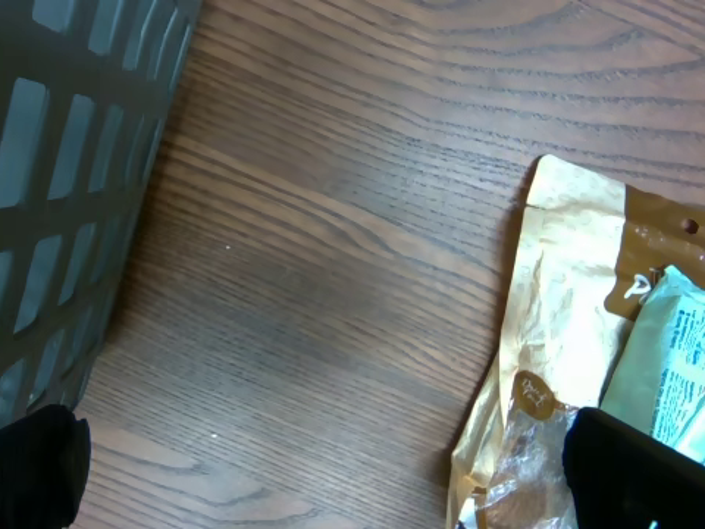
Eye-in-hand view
Find the depth of point column 642, row 168. Use meters.
Answer: about 0.239 m
How far from point column 583, row 105 is point column 382, row 150? Use meters.
Answer: about 0.096 m
how far away is point column 385, row 354 from the camera in this shot
Use meters.
Answer: about 0.252 m
How far is point column 382, row 150 from where the picture was taken? Use meters.
Answer: about 0.233 m
Point column 583, row 105 — depth? Use meters.
Answer: about 0.233 m
Please report the distance between the lens and point column 279, row 69. Use meters.
Answer: about 0.224 m
Estimate how far from the lens point column 391, row 400 is. Use meters.
Answer: about 0.256 m
How far is point column 263, row 278 from me, looking through this camera? Use meters.
Answer: about 0.242 m
